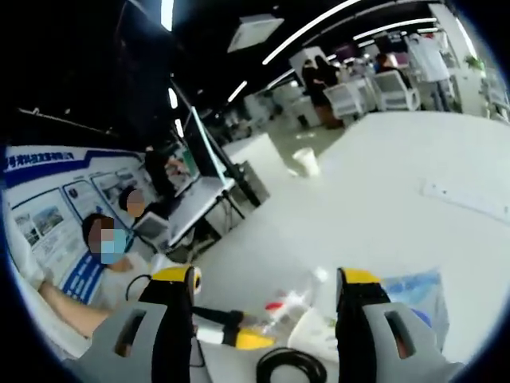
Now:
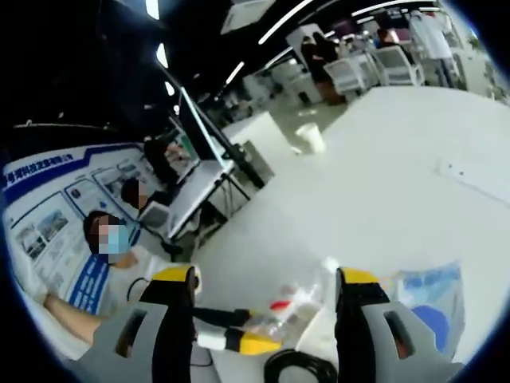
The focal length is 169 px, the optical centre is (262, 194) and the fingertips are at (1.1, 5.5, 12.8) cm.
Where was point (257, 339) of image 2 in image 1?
[253, 335]
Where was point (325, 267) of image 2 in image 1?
[315, 275]
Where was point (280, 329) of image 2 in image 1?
[273, 328]
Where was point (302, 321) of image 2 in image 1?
[293, 321]
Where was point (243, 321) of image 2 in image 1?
[238, 321]
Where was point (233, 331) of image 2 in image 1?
[231, 327]
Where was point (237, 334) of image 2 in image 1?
[234, 329]
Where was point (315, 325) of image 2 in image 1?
[305, 321]
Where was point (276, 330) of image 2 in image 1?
[269, 329]
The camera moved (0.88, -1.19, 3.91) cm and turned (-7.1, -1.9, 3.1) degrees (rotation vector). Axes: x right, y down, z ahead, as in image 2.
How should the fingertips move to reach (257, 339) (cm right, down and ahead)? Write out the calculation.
Match in image 1: (253, 335)
Lens distortion: too large to triangulate
Estimated depth ≈ 14.8 cm
Right of the camera ≈ -0.6 cm
Down from the camera ≈ 17.4 cm
From the fingertips = (right, down, depth) − fingertips = (-0.6, 17.4, 14.8) − (1.1, 5.5, 12.8) = (-1.7, 11.9, 2.0) cm
Would closing now pinch that exact spot? no
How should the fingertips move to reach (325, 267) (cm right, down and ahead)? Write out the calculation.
Match in image 1: (315, 275)
Lens distortion: too large to triangulate
Estimated depth ≈ 25.1 cm
Right of the camera ≈ 10.4 cm
Down from the camera ≈ 12.1 cm
From the fingertips = (right, down, depth) − fingertips = (10.4, 12.1, 25.1) − (1.1, 5.5, 12.8) = (9.3, 6.6, 12.3) cm
Would closing now pinch that exact spot? no
